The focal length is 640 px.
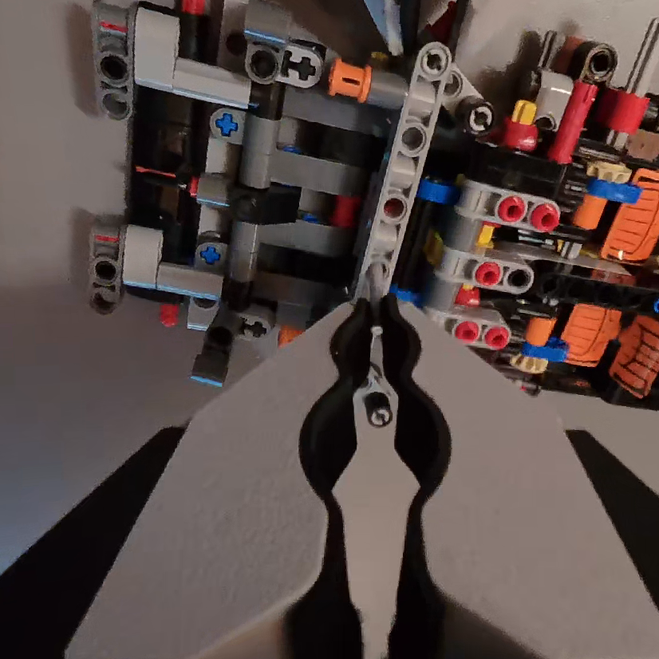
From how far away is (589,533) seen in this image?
0.075 m

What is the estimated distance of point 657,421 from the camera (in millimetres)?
220

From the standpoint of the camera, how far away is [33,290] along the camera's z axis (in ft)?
0.610

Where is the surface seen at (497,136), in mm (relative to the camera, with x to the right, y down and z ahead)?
(40, -44, 149)

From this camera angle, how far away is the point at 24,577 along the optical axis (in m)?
0.073

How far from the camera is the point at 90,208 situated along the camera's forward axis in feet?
0.578

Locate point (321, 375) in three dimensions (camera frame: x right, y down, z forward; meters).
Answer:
(-0.001, 0.008, 0.105)

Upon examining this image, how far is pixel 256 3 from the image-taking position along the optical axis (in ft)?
0.438

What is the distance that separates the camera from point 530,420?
94 mm

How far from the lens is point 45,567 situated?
0.244 feet

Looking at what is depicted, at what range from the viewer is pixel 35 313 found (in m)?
0.189
